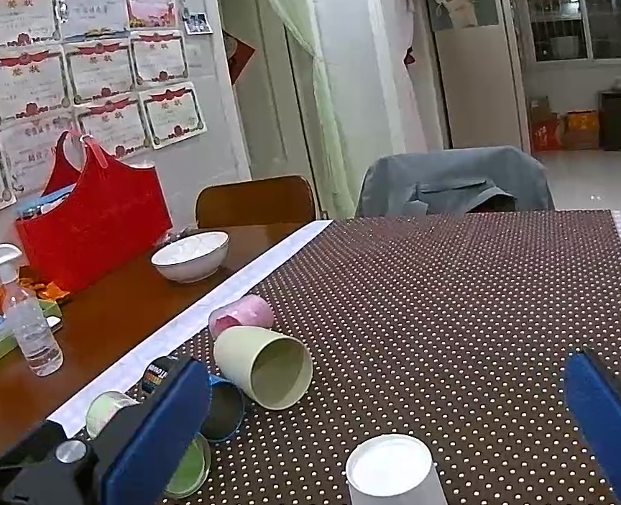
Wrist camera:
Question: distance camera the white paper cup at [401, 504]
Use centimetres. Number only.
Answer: 22.3

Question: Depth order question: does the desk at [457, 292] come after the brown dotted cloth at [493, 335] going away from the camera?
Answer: Yes

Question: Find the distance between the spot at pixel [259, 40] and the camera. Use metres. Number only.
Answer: 2.437

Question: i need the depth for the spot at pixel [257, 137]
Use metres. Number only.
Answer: 2.643

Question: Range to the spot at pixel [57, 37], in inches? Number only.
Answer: 41.6

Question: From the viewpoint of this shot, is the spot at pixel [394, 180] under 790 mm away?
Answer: No

